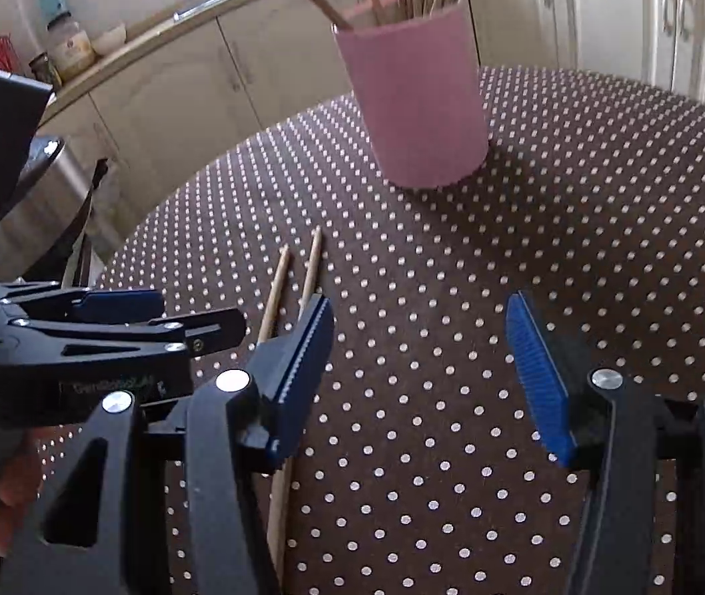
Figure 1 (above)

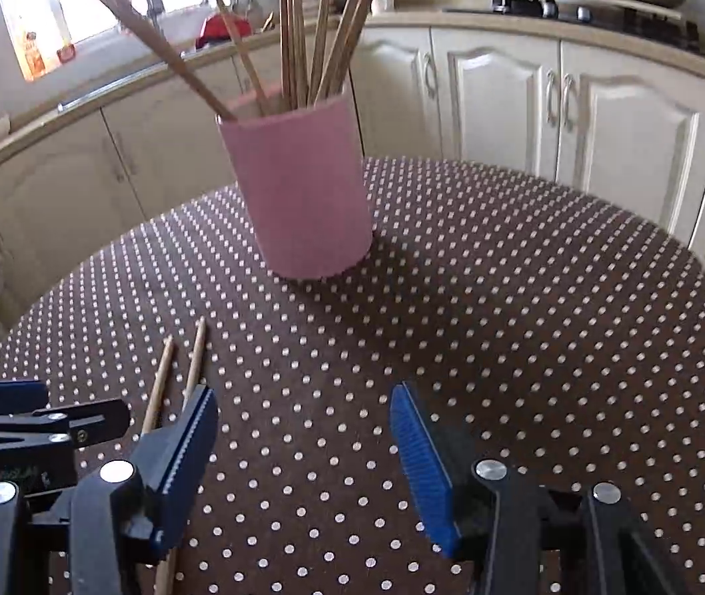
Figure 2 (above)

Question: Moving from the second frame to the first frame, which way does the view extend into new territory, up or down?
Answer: Down.

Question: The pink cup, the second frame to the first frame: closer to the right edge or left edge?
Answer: Right edge.

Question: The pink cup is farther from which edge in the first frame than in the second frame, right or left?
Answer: Left.

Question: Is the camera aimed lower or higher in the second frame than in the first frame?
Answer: Higher.

